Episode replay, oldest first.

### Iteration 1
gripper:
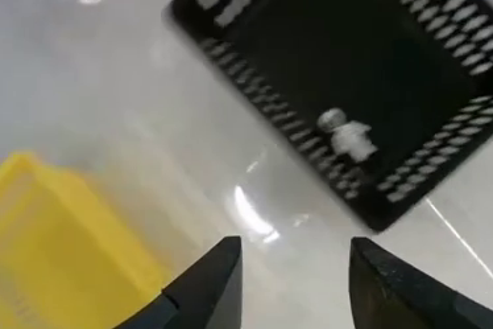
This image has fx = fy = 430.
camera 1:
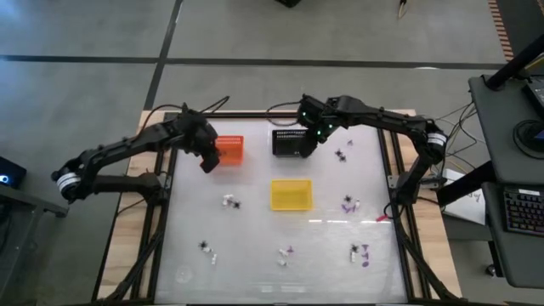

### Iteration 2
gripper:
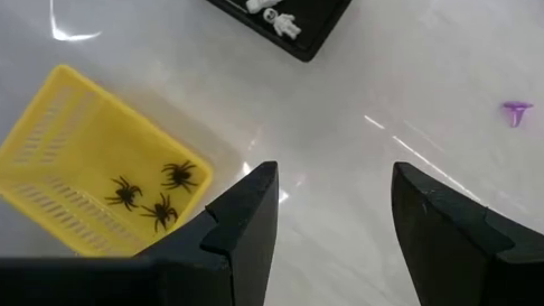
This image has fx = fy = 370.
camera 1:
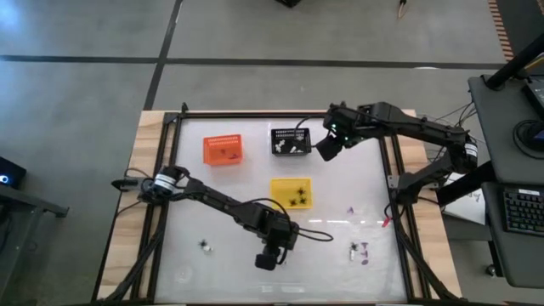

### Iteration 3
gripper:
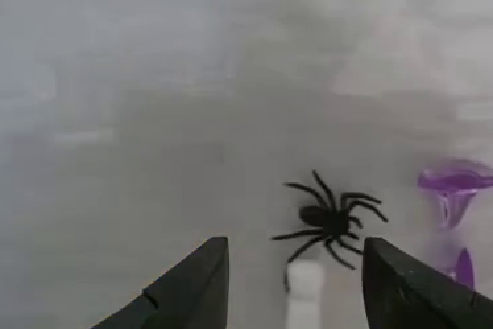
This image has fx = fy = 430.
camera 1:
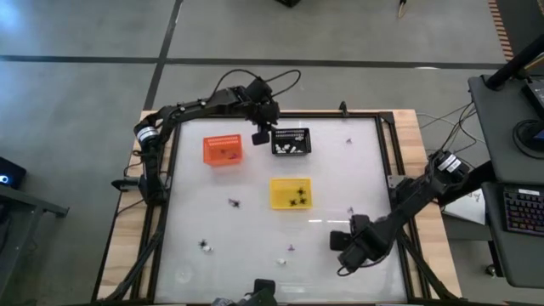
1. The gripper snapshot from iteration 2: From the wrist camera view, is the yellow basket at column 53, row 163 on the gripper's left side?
Yes.
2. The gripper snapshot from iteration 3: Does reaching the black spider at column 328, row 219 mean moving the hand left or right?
Right.
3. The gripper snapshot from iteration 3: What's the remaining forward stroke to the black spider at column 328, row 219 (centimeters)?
~3.1 cm.
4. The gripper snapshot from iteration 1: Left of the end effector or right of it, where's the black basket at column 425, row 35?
Right.
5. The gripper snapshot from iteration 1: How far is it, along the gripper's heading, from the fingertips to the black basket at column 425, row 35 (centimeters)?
~16.2 cm.
